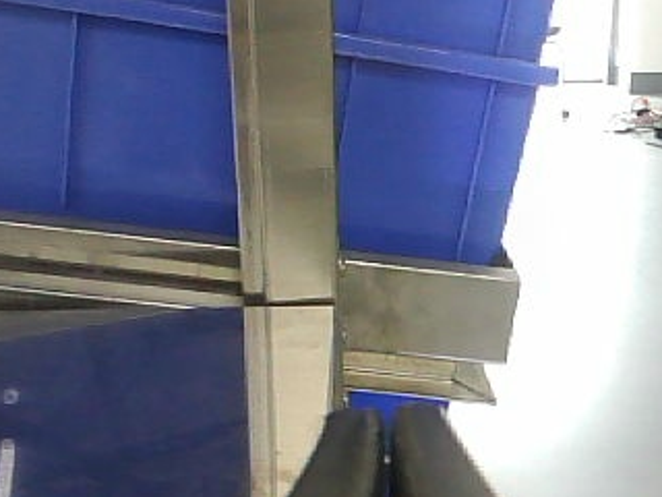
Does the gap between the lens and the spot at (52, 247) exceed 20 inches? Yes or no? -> yes
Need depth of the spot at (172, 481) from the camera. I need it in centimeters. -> around 47 centimeters
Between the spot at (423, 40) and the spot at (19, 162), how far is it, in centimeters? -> around 30 centimeters
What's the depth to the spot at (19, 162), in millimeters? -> around 744 millimeters
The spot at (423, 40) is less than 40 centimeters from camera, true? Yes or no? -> no
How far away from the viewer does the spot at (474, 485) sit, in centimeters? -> around 10 centimeters
